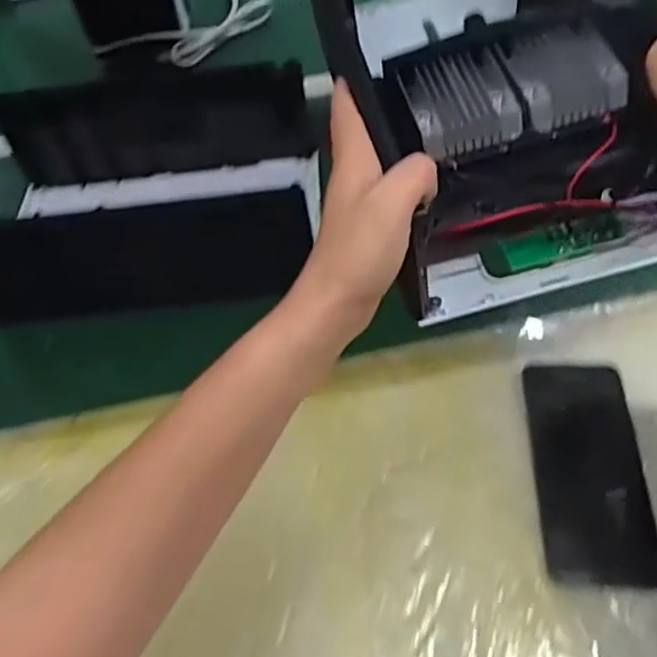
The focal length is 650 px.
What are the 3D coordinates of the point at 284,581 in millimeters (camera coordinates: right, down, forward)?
(-31, 173, 484)

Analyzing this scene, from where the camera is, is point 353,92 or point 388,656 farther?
point 388,656

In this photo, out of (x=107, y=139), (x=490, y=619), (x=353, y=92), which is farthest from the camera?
(x=107, y=139)

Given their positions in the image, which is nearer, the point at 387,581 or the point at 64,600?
the point at 64,600

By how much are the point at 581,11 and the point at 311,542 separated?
0.427 metres

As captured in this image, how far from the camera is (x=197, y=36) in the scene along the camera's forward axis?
35.35 inches

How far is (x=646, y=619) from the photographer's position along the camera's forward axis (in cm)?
44.3

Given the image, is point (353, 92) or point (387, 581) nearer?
point (353, 92)

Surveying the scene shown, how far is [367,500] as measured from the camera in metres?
0.508

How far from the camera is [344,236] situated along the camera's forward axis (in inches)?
13.74

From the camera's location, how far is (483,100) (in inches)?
16.23

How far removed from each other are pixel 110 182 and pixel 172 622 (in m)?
0.488

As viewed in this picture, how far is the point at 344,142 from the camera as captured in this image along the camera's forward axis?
0.379m

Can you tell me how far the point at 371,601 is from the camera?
1.545ft

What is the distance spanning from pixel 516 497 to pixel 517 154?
24.8 centimetres

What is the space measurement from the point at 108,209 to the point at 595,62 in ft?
1.323

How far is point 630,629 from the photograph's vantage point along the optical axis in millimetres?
441

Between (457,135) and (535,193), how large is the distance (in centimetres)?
6.8

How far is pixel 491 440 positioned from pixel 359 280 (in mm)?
235

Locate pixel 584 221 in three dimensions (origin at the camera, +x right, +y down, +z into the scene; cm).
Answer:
(18.4, -7.9, 46.2)

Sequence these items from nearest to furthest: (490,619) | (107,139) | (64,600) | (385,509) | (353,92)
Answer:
1. (64,600)
2. (353,92)
3. (490,619)
4. (385,509)
5. (107,139)

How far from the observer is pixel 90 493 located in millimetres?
346

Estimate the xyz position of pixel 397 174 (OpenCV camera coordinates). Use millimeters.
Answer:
(37, -83, 339)
